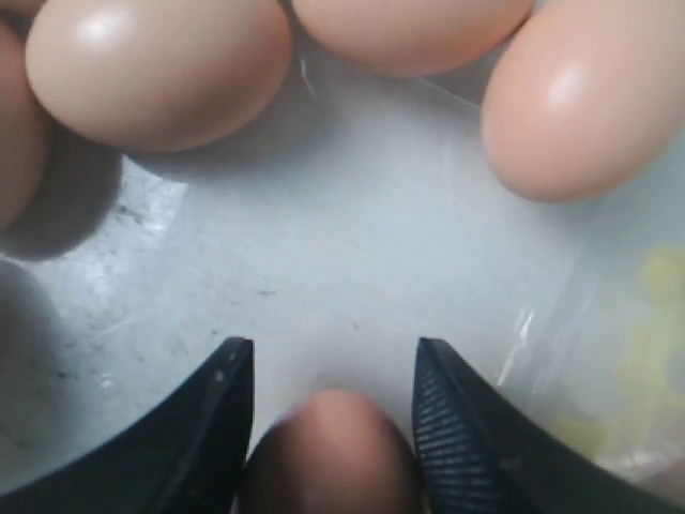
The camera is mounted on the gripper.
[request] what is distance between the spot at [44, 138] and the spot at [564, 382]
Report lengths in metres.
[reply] 0.149m
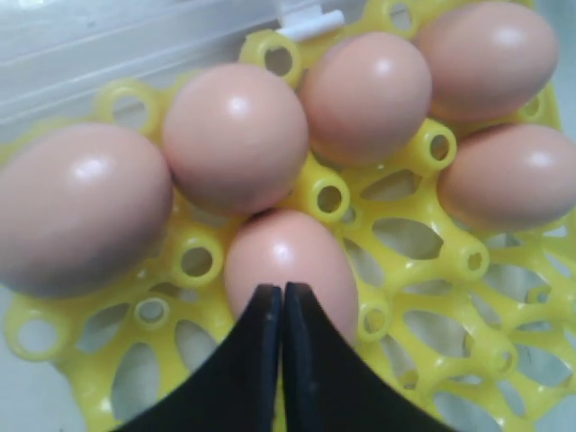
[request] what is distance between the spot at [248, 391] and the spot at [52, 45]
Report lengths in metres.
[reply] 0.138m
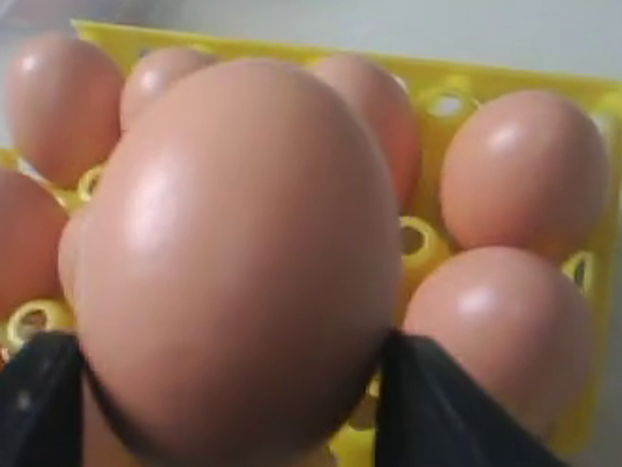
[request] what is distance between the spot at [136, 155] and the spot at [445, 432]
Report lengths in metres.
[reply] 0.048m
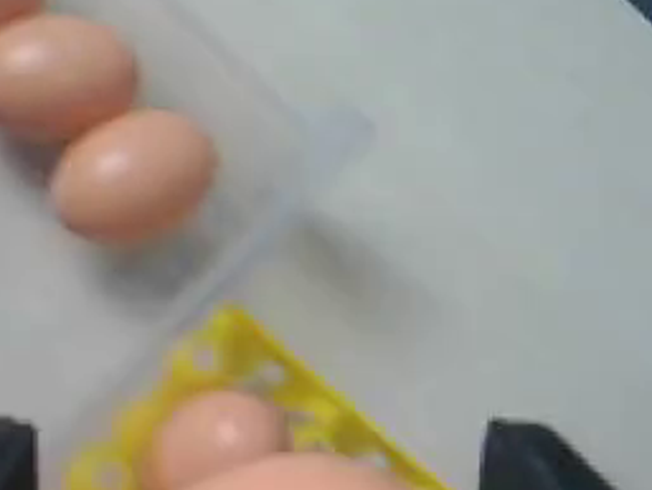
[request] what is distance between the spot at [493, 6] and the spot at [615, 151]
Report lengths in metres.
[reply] 0.085m
